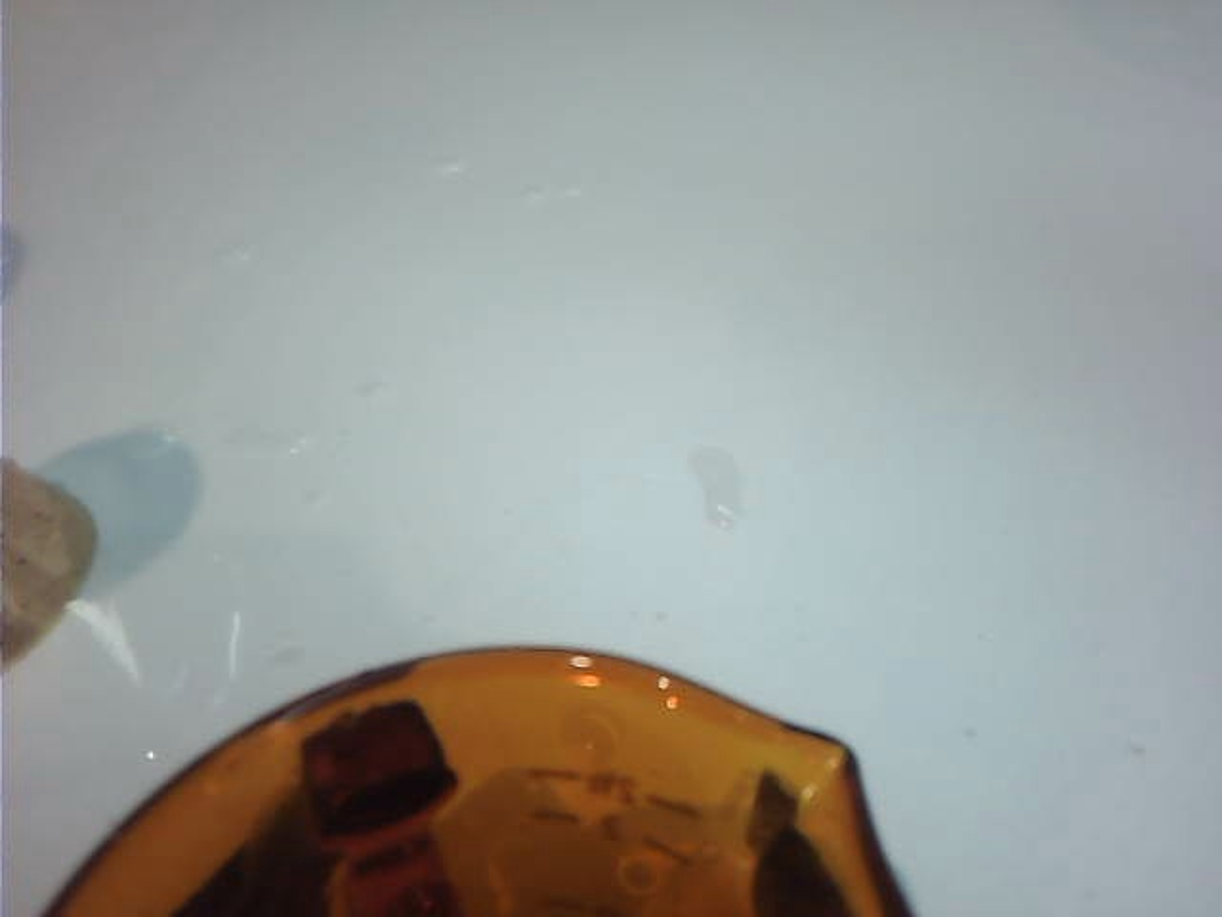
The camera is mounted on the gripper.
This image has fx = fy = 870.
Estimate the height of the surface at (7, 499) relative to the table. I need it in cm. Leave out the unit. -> 1.8
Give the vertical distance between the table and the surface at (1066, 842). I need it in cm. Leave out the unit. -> 0.0
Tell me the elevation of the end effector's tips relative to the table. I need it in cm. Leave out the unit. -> 3.4
